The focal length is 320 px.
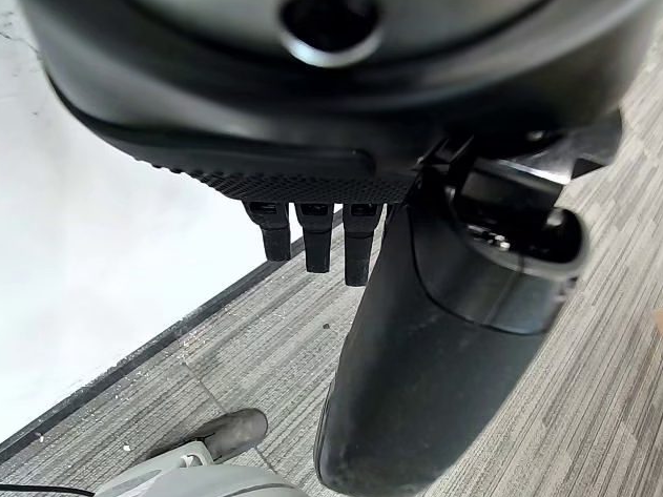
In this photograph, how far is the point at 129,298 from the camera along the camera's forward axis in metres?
0.497

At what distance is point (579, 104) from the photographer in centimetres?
4.6

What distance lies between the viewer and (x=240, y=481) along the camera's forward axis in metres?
0.198

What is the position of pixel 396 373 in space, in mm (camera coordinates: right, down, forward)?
(14, 27, 68)

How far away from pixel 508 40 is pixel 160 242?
495 millimetres

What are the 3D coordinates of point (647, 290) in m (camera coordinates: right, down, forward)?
(1.169, 0.155, 1.124)

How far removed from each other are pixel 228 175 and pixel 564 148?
6.2 centimetres

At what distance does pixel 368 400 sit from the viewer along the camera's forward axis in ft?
0.248

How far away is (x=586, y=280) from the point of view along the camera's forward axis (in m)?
1.031

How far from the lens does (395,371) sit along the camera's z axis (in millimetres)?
68

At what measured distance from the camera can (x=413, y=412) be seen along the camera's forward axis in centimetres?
7.0

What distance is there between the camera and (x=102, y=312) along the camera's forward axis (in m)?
0.481

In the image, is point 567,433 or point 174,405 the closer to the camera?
point 174,405

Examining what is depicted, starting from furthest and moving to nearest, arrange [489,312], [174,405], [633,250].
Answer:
1. [633,250]
2. [174,405]
3. [489,312]

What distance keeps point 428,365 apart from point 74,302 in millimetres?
517

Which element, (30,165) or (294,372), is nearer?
(30,165)

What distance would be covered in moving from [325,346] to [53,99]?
21.81 inches

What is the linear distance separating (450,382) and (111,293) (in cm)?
52.7

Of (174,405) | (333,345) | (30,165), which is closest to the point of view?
(30,165)

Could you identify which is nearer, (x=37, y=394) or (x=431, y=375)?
(x=431, y=375)

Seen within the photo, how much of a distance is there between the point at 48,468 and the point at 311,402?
416mm

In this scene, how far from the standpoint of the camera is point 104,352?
0.540 metres

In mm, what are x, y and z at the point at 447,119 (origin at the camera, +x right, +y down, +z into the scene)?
(18, -20, 50)
